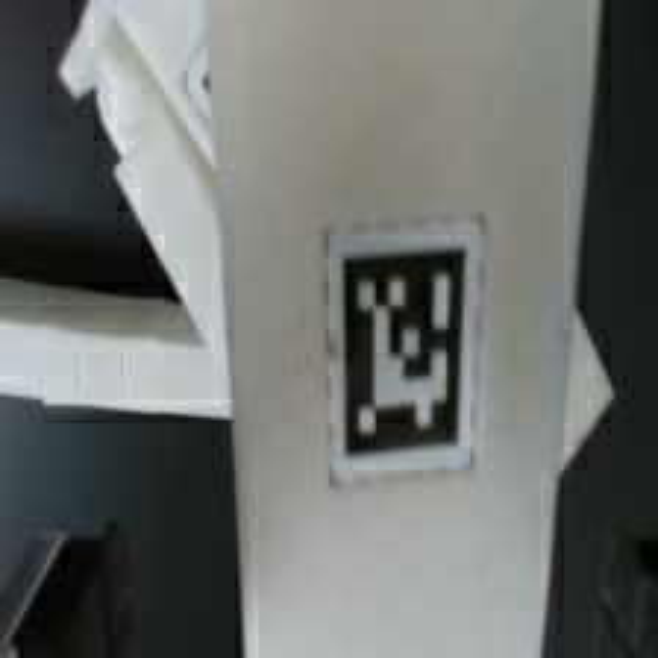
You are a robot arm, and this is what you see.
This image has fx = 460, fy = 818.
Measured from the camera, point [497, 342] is 7.8 cm away.
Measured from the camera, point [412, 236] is 7.3 cm away.
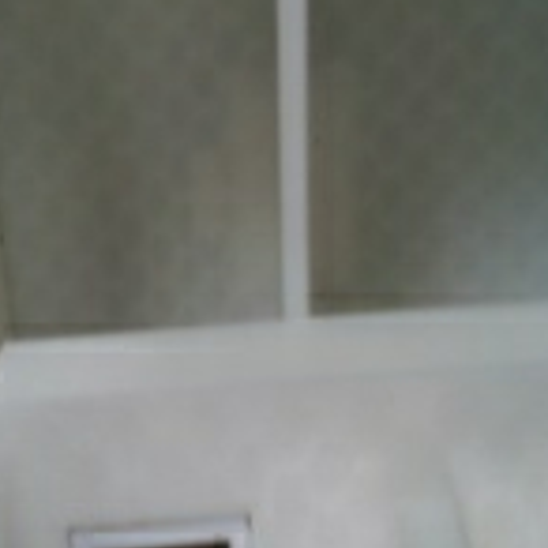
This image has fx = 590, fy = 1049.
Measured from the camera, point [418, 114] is 12.3 cm away.
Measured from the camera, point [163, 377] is 8.2 cm away.
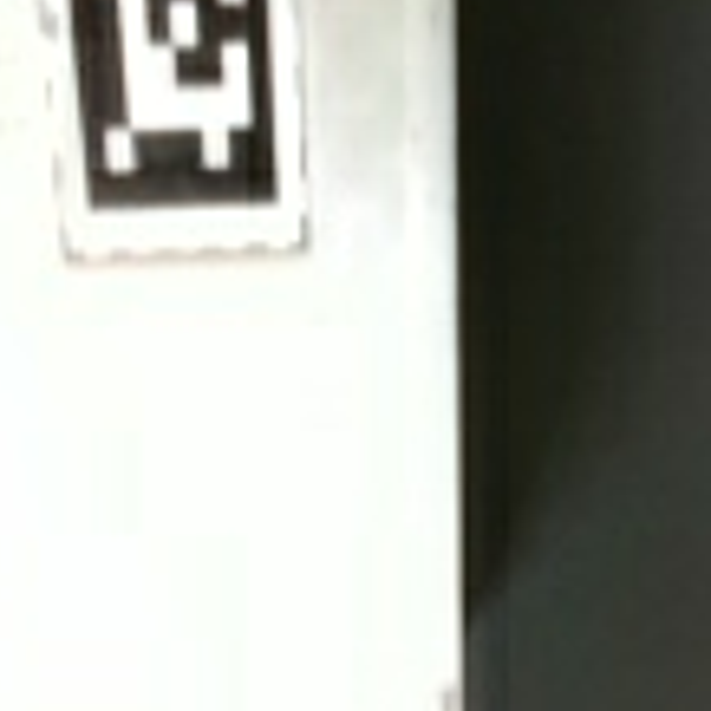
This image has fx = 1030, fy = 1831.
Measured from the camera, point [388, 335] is 11.3 cm away.
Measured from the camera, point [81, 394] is 11.7 cm away.
